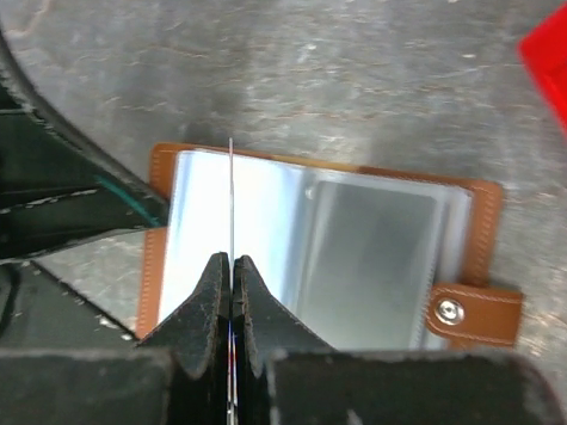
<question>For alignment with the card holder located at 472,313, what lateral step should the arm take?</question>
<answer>9.0 centimetres to the right</answer>
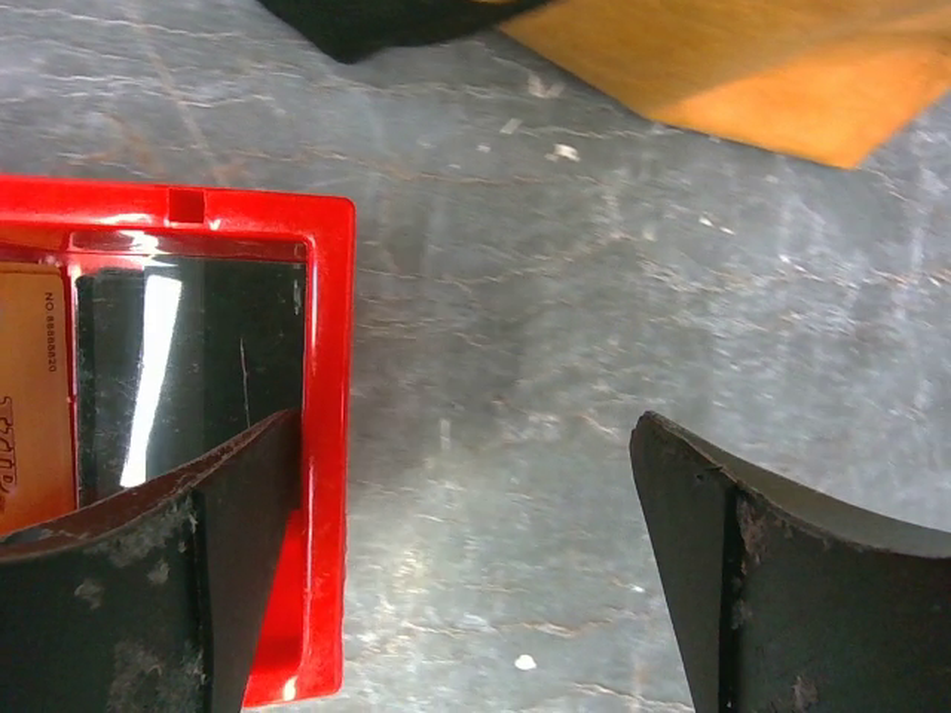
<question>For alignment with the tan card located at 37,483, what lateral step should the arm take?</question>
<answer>10.5 centimetres to the left</answer>
